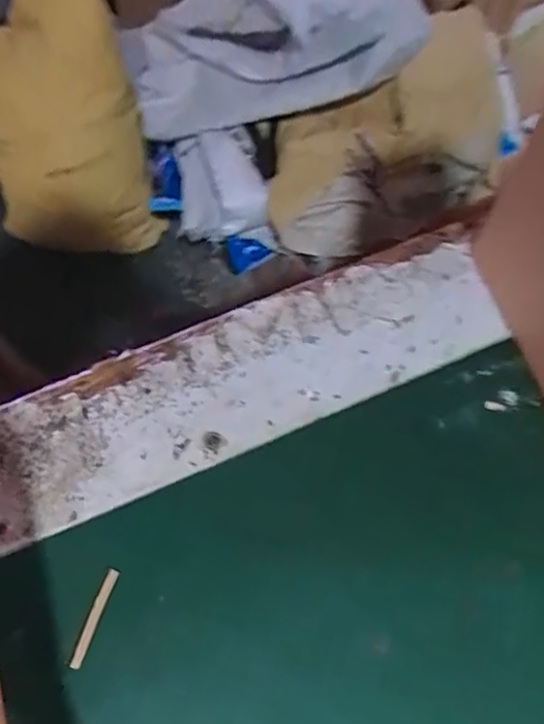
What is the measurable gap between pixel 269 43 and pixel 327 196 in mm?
305

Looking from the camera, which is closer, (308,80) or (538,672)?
(538,672)

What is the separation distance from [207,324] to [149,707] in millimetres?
358

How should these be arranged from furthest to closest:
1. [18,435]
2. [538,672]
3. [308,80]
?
1. [308,80]
2. [18,435]
3. [538,672]

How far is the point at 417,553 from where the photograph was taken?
1.779 feet

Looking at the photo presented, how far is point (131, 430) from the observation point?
591mm

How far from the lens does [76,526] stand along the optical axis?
21.49 inches

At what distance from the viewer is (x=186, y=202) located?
1.501 metres

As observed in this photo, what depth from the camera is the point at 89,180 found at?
1.563 m

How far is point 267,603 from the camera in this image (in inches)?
20.78

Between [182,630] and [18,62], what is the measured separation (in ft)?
4.760

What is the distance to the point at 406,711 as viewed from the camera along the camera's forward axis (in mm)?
490

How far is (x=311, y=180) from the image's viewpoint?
1.376m

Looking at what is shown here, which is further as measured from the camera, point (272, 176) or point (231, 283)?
point (231, 283)

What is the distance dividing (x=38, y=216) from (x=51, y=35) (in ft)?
1.350

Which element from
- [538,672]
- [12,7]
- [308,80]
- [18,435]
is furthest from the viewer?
[12,7]

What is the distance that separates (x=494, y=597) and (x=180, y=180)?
1248 millimetres

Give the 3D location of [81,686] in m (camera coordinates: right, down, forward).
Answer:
(-0.155, 0.264, 0.483)

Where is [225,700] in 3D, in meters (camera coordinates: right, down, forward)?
(-0.037, 0.276, 0.491)

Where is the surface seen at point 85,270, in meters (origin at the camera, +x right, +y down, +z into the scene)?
(-0.482, -0.235, 1.634)

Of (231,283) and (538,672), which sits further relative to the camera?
(231,283)

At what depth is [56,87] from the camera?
149.2 cm

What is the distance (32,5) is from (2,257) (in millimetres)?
590
